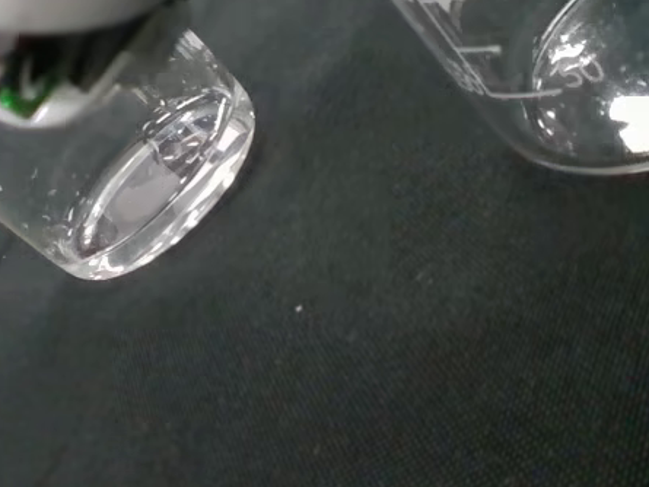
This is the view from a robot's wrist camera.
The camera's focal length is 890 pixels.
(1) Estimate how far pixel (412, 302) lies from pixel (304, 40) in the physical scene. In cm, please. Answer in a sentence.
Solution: The distance separating pixel (304, 40) and pixel (412, 302) is roughly 11.9 cm.
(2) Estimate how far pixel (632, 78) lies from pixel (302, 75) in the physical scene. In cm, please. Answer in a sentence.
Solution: The distance separating pixel (302, 75) and pixel (632, 78) is roughly 10.7 cm.
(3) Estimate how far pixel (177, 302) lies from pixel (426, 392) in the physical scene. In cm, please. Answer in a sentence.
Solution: The distance separating pixel (426, 392) and pixel (177, 302) is roughly 7.6 cm.
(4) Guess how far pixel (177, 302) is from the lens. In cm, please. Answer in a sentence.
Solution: Pixel (177, 302) sits 18.2 cm from the camera.
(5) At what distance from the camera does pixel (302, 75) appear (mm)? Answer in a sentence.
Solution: The range from the camera to pixel (302, 75) is 219 mm.
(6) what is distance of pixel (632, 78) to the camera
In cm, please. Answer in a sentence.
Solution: The z-distance from the camera to pixel (632, 78) is 12.6 cm.
